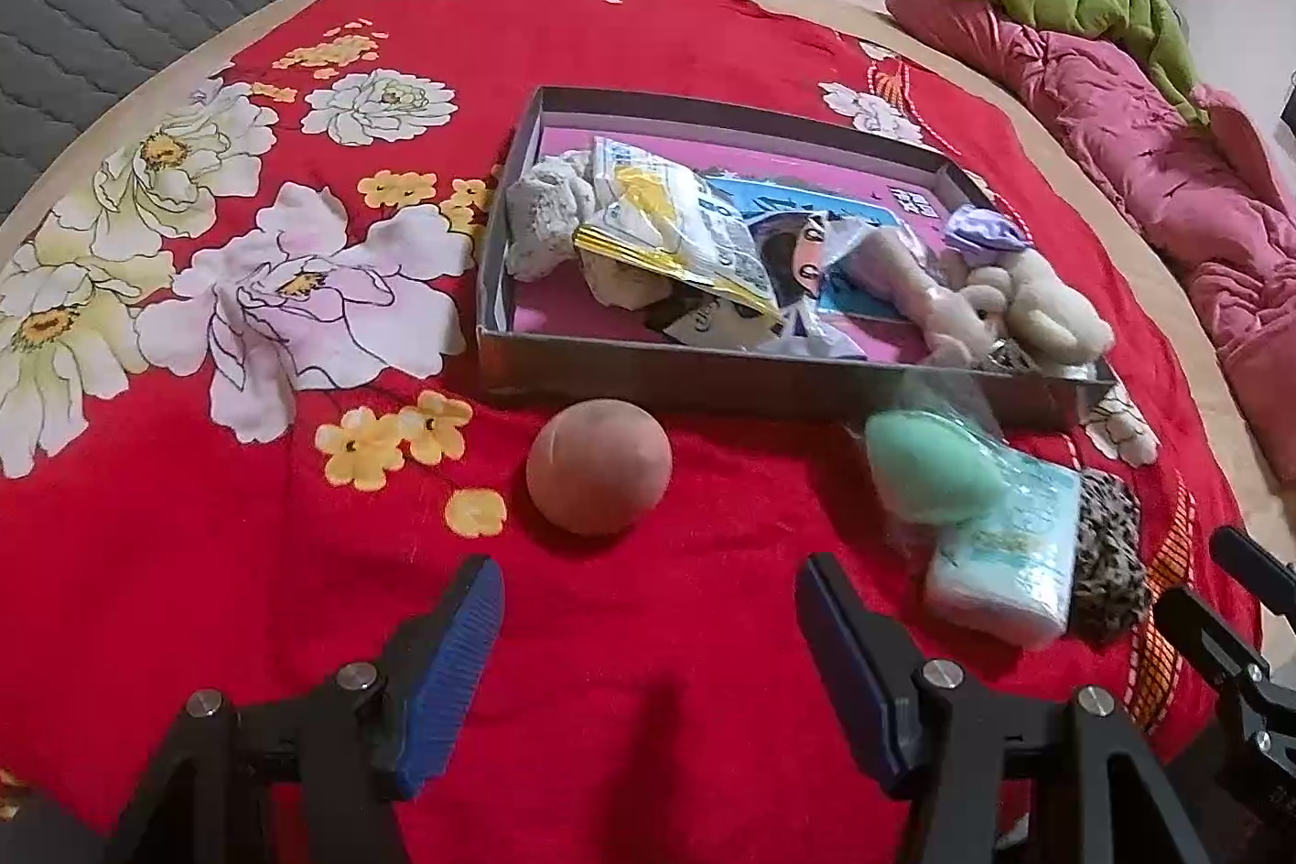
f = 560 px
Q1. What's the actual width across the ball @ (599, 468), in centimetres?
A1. 4.3 cm

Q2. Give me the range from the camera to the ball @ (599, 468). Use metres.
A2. 0.151 m

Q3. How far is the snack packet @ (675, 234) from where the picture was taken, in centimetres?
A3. 18.7 cm

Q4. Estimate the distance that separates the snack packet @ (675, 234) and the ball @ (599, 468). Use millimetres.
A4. 87 mm

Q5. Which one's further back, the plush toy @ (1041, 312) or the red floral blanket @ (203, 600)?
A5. the plush toy

